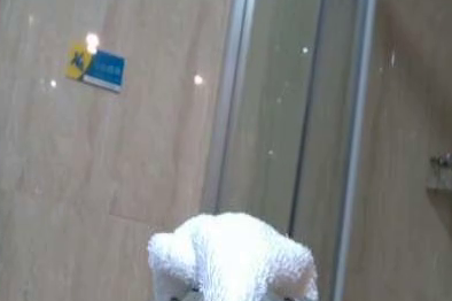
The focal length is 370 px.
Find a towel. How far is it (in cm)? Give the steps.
Location: (230, 256)
Edge pixels: (152, 278), (314, 265)
Apparent size = √((314 - 152)² + (278 - 265)²) = 163 px
Actual size ≈ 8.8 cm
Distance from the camera = focal length · actual size / apparent size = 370 · 8.8 / 163 = 20.0 cm
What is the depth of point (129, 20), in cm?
86.9
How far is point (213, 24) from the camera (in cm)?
92.3
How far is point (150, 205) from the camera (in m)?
0.869
